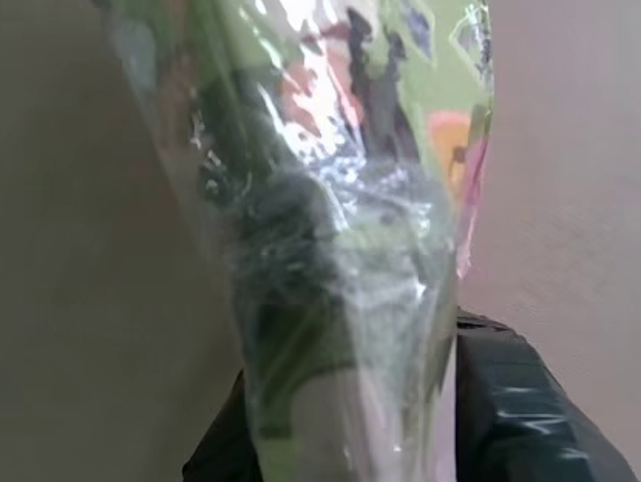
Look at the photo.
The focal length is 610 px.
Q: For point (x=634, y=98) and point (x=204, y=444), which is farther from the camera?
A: point (x=634, y=98)
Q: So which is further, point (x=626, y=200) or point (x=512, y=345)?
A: point (x=626, y=200)
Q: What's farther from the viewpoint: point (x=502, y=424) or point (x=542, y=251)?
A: point (x=542, y=251)
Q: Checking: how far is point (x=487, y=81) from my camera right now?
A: 8.8 cm
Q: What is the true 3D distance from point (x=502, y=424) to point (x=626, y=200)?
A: 6.9 cm
